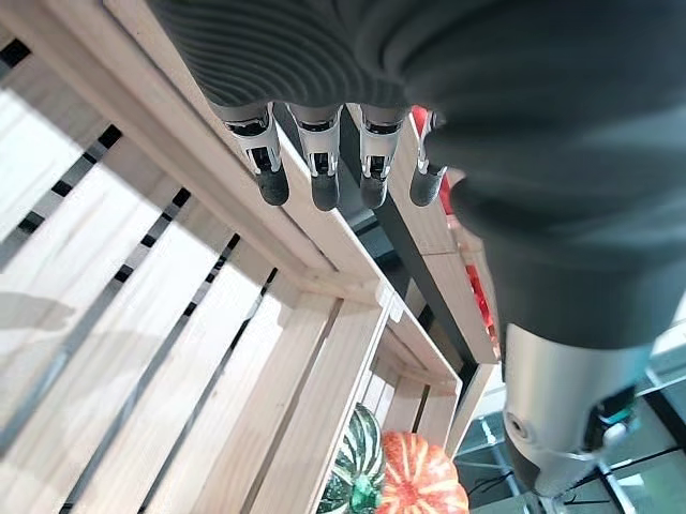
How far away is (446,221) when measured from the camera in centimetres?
41.0

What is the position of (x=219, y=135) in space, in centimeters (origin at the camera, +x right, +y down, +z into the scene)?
(-12.3, -13.3, 31.6)

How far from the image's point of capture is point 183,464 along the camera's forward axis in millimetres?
389

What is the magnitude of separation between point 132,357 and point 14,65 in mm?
268

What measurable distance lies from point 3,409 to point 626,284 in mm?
416

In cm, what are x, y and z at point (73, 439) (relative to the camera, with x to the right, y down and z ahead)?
(-25.9, 15.2, 31.3)

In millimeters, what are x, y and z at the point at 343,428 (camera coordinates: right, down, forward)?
(-8, 171, 379)

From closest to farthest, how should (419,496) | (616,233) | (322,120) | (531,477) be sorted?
(616,233) → (531,477) → (322,120) → (419,496)

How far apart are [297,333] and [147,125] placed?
298 millimetres

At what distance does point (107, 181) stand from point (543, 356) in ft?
1.25

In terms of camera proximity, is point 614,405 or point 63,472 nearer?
point 614,405

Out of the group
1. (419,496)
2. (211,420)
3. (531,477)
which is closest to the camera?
(531,477)

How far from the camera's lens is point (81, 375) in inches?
12.53

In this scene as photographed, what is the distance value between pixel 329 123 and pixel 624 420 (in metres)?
0.14

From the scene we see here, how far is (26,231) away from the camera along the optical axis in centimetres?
27.6

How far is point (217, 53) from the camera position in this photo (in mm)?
72

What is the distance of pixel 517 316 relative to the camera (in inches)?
2.90

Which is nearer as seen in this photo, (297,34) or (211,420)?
(297,34)

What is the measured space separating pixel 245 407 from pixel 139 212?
273mm

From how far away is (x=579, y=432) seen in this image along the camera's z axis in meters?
0.08

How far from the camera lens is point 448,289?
1.787ft

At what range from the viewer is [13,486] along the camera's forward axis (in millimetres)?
275

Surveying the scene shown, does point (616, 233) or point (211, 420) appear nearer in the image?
point (616, 233)
